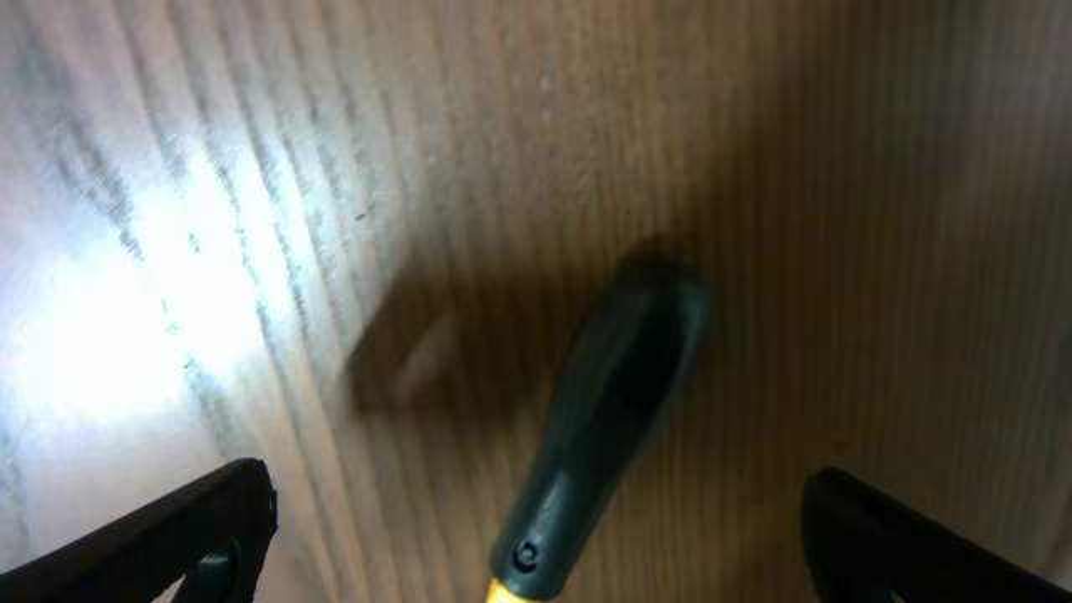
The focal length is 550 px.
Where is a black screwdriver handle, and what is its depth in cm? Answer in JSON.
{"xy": [642, 334], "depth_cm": 9.8}
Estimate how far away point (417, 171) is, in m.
0.102
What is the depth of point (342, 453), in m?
0.120
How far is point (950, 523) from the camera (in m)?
0.144
